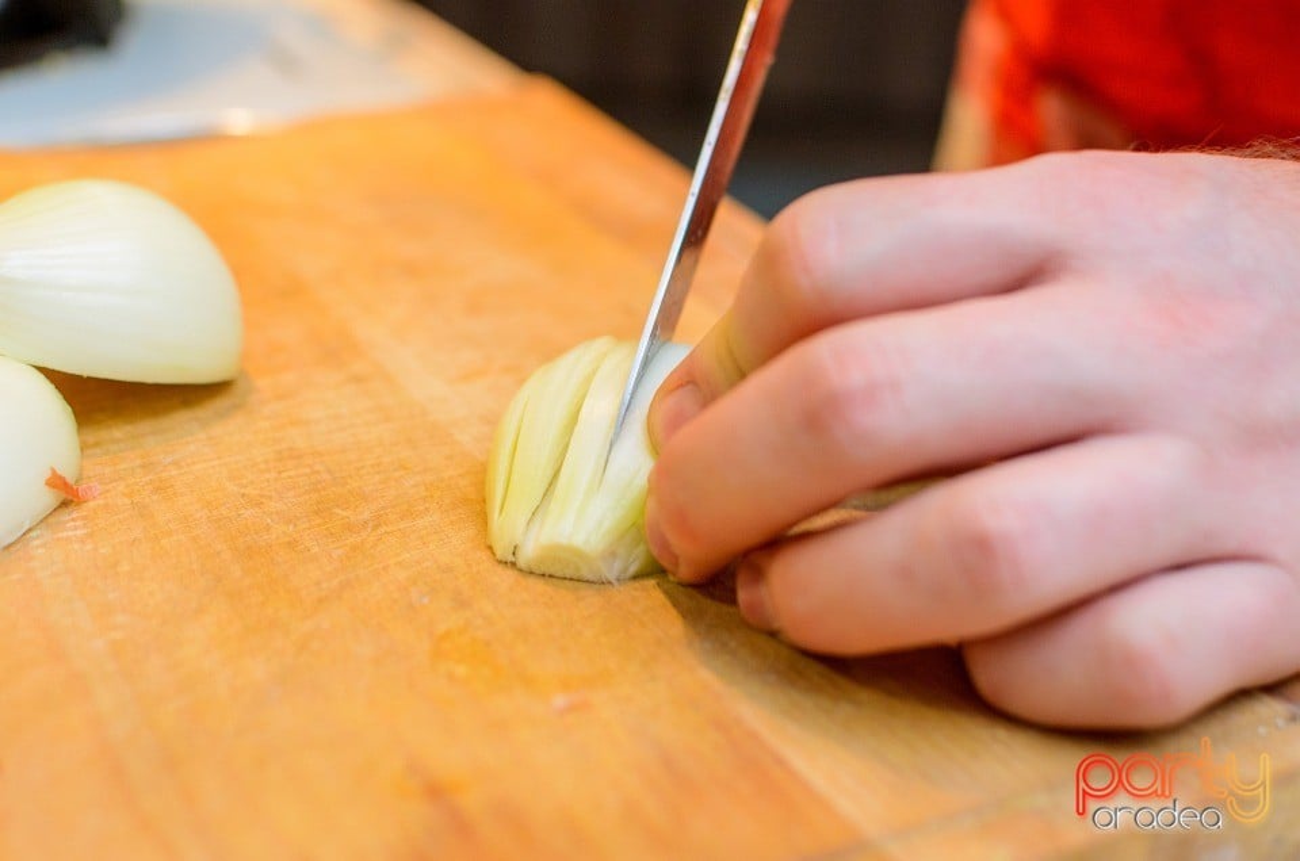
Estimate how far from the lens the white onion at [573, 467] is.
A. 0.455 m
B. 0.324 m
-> B
